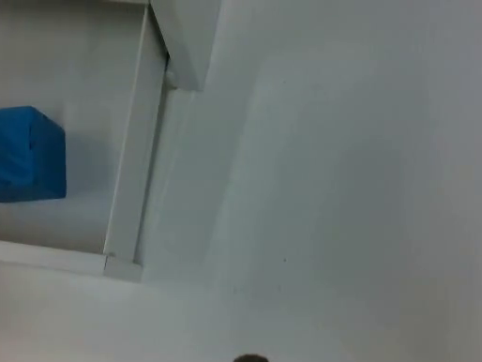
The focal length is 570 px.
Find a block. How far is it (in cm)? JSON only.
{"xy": [11, 155], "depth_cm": 36.2}
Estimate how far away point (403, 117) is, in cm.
40.3
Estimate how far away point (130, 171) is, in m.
0.36
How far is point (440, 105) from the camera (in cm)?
40.2
